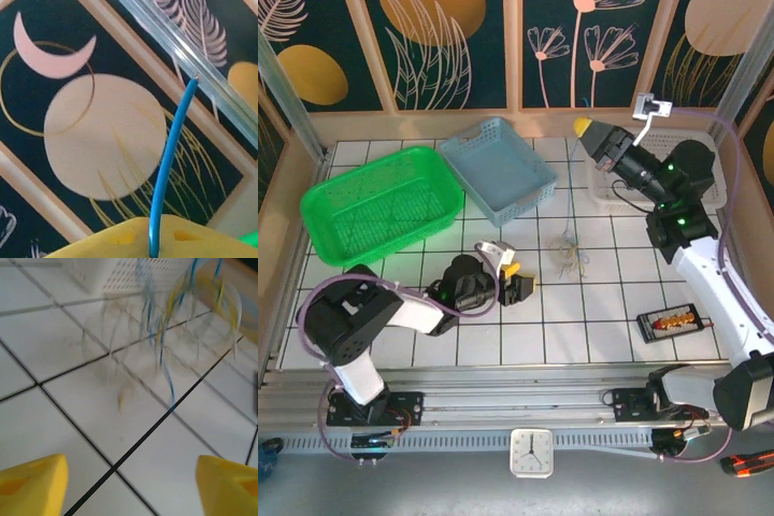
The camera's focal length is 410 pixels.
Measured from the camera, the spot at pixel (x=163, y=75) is 88.5 centimetres away.
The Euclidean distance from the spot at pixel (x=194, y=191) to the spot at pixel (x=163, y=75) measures 25.5 centimetres.
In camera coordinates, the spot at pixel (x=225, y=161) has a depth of 91.2 centimetres.
